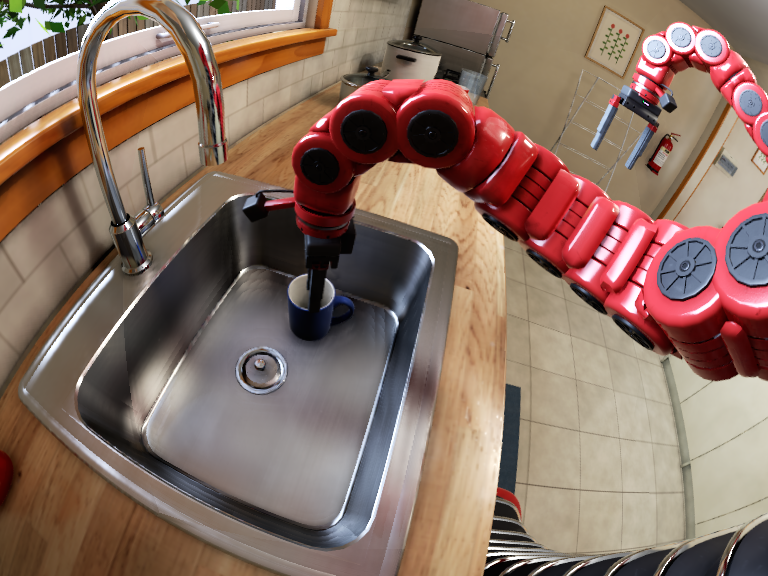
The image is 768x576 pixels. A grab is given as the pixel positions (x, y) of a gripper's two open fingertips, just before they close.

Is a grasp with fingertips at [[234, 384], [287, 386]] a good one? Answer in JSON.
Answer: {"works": false, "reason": "slips"}

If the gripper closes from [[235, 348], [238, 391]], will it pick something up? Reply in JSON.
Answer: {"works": false, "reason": "misses"}

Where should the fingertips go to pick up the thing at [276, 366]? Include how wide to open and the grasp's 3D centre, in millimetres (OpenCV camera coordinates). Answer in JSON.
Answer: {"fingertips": [[235, 367], [287, 371]], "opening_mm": 90, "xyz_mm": [-205, 136, 519]}

